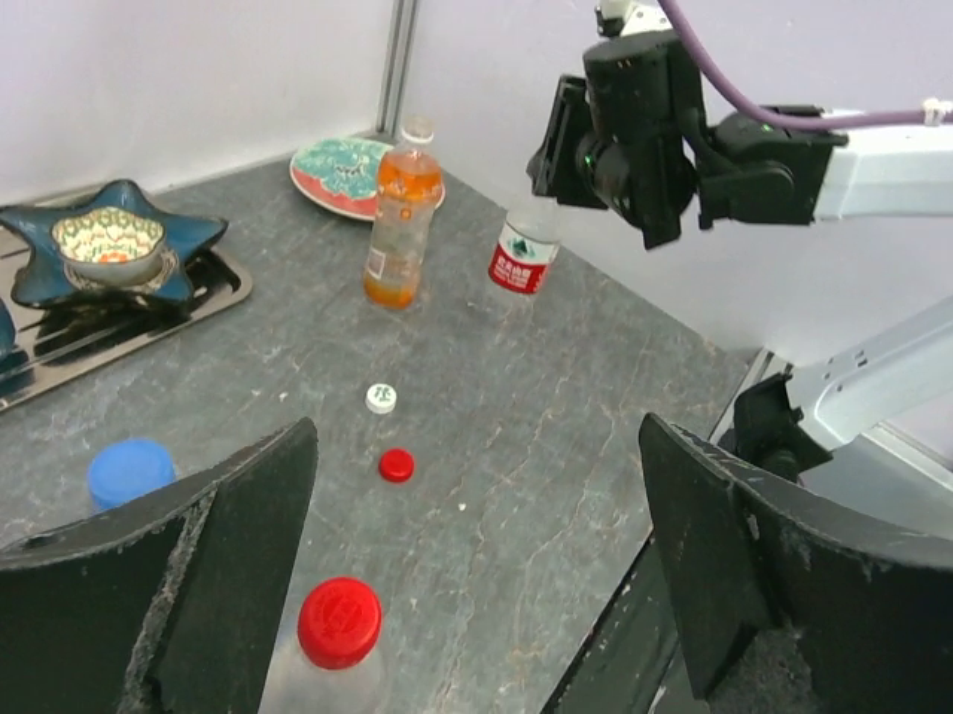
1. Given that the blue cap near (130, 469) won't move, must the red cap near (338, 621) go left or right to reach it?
left
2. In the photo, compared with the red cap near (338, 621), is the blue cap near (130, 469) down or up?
up
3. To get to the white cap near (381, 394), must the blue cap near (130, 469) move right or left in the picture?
right
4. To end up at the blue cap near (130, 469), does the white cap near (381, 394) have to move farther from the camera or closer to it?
closer
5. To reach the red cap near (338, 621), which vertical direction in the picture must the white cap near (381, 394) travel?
down
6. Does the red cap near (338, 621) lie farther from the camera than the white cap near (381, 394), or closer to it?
closer
